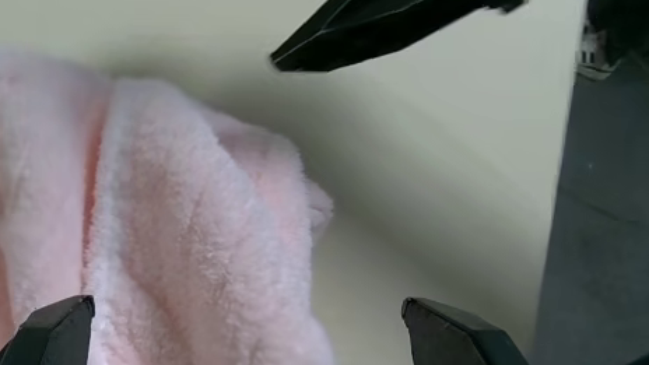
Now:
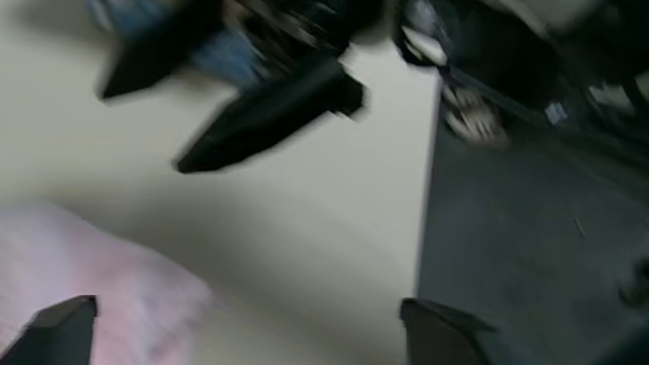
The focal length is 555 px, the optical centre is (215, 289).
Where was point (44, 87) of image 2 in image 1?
out of view
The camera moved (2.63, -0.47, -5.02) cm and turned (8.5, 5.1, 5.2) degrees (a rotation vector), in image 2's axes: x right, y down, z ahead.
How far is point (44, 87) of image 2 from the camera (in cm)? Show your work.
Match in image 1: out of view, so can't triangulate
Depth ≈ 36.0 cm
